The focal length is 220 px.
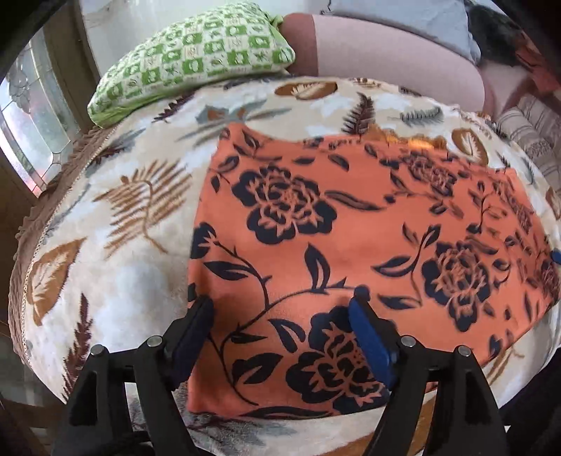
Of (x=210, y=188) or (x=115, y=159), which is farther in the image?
(x=115, y=159)

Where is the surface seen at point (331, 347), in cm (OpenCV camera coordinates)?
(3.0, 6.2, 11.1)

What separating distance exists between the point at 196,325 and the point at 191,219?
4.75 inches

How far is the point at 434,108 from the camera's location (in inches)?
13.85

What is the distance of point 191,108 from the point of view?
1.105ft

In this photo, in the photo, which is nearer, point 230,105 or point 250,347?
point 250,347

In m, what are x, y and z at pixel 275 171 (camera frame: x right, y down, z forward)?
(-0.004, -0.060, 0.178)

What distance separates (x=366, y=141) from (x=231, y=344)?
0.809 feet

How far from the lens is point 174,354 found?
0.066m

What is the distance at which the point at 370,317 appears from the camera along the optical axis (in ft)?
0.294

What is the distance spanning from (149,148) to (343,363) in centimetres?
37.0

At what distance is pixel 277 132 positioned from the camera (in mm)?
266

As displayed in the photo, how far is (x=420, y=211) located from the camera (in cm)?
15.7

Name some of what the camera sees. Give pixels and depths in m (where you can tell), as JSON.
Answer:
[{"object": "orange garment", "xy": [351, 239], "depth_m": 0.145}, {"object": "leaf-patterned blanket", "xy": [116, 218], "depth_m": 0.195}, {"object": "pink bolster", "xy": [386, 53]}, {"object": "green checked pillow", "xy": [196, 60]}]

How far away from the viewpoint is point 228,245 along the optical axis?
0.139 meters

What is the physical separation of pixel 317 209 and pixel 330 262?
0.142 ft

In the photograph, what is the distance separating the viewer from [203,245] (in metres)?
0.135

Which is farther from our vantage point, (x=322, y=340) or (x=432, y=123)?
(x=432, y=123)
